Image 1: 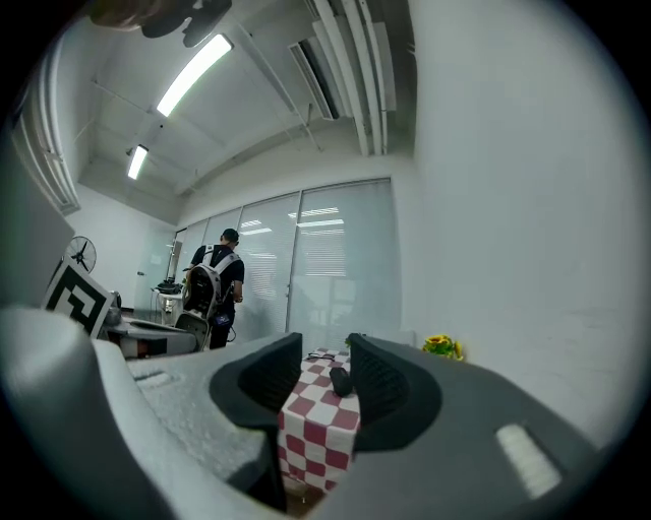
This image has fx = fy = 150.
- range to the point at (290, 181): 1.9 m
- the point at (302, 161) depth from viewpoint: 2.0 m
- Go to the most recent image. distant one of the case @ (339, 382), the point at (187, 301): the point at (187, 301)
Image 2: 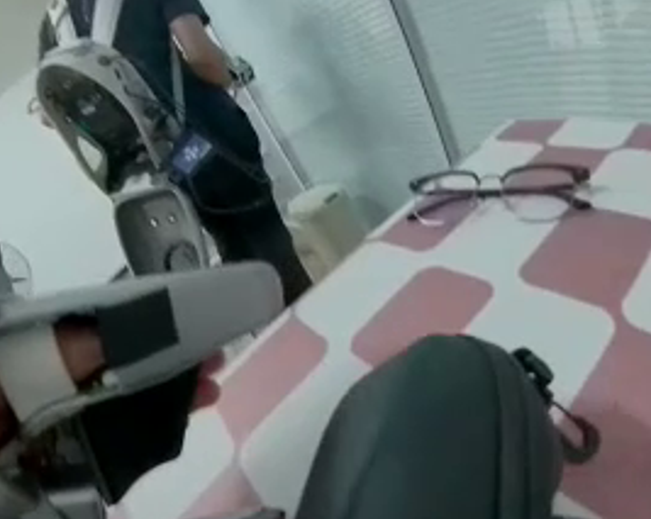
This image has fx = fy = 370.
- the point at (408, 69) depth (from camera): 1.0 m
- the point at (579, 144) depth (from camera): 0.3 m
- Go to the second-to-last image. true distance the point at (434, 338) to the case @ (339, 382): 0.5 m
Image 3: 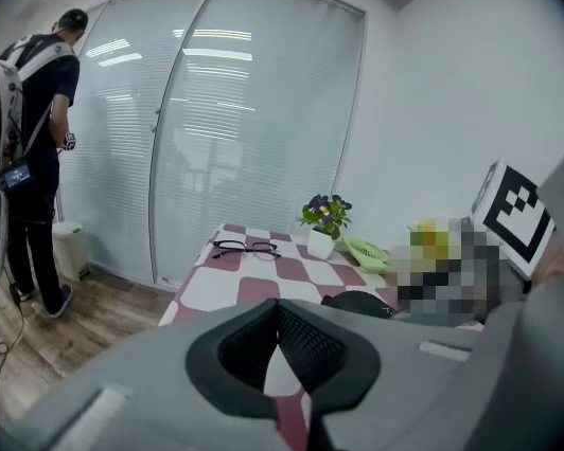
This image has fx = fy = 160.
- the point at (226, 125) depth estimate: 0.7 m
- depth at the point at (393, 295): 0.3 m
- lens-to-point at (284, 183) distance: 0.9 m
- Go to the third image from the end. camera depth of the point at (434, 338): 0.6 m
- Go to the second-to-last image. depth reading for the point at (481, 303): 0.2 m
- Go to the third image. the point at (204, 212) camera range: 0.9 m
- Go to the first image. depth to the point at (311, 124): 1.9 m
